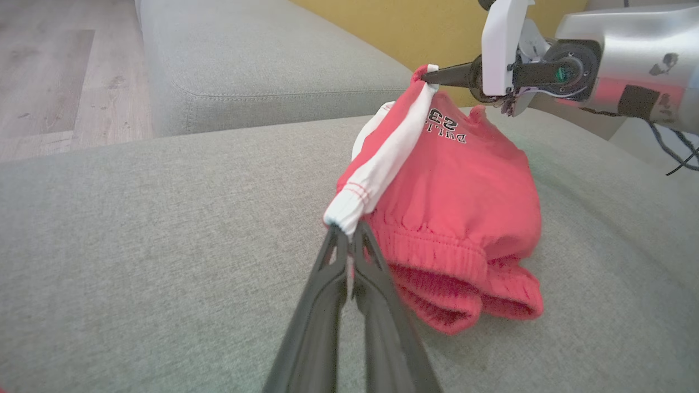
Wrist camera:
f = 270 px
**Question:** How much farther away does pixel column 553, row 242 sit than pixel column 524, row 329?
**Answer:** 60mm

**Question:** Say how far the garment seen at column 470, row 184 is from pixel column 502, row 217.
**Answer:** 35mm

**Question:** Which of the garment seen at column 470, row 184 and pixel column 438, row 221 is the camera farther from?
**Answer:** the garment seen at column 470, row 184

